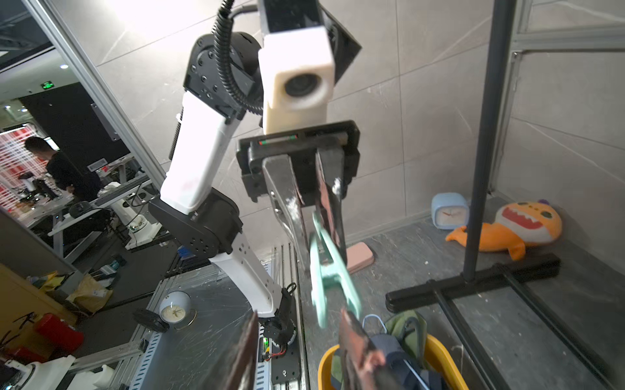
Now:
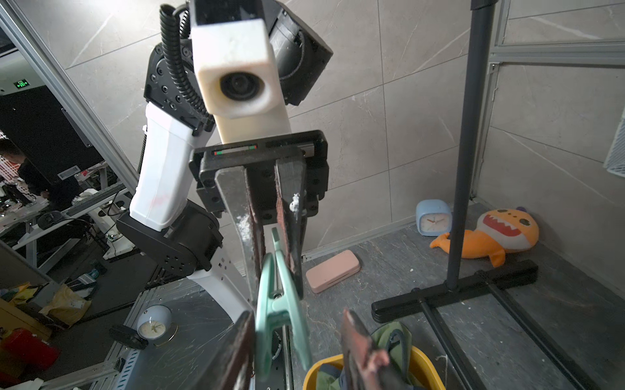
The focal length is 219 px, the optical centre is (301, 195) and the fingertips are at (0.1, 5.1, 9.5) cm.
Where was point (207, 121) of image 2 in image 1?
[241, 109]
